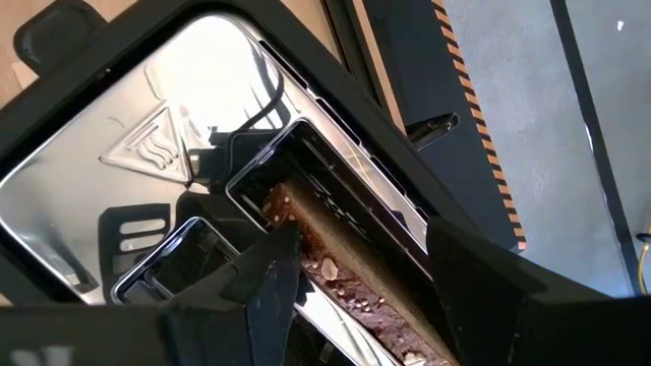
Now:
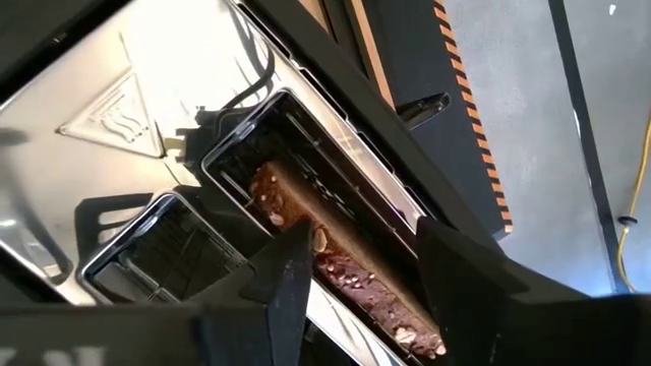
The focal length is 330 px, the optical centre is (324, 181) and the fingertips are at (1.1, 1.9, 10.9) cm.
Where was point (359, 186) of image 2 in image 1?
[372, 207]
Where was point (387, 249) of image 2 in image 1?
[398, 267]
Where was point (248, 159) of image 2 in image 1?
[266, 182]
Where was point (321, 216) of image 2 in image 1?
[333, 237]
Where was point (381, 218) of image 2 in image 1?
[393, 237]
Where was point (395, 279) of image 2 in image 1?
[406, 299]
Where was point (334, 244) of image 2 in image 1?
[345, 270]
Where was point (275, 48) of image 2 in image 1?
[292, 78]
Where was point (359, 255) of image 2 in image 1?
[369, 277]
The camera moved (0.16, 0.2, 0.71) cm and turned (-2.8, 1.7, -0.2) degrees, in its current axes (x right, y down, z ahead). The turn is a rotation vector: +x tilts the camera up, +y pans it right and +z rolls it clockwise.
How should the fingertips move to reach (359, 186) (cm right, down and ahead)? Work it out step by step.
Match in image 1: (372, 207)
Lens distortion: small
Corrected for the turn = (372, 207) rotated by (2.8, -1.7, 0.2) degrees = (362, 191)
Parallax in y = 191 - 186 = 5 px, too small to triangulate
Depth by eye ~ 10.7 cm
Right of the camera = (x - centre x) * depth / focal length = (359 - 324) * 10.7 / 330 = 1.1 cm
Down from the camera = (y - centre y) * depth / focal length = (186 - 181) * 10.7 / 330 = 0.2 cm
Offset = (right, down, depth) - fingertips = (1.1, 0.2, 10.7) - (1.1, 1.9, 10.9) = (0.0, -1.7, -0.2) cm
Would the fingertips close on that exact spot? maybe
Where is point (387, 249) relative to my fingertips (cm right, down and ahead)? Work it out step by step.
Match in image 1: (398, 267)
Lens distortion: small
Corrected for the turn = (398, 267) rotated by (2.8, -1.7, 0.2) degrees = (387, 250)
Parallax in y = 250 - 249 = 1 px, too small to triangulate
Depth by eye ~ 11.4 cm
Right of the camera = (x - centre x) * depth / focal length = (387 - 324) * 11.4 / 330 = 2.2 cm
Down from the camera = (y - centre y) * depth / focal length = (249 - 181) * 11.4 / 330 = 2.3 cm
Offset = (right, down, depth) - fingertips = (2.2, 2.3, 11.4) - (1.1, 1.9, 10.9) = (1.1, 0.4, 0.5) cm
Would the fingertips close on that exact spot? yes
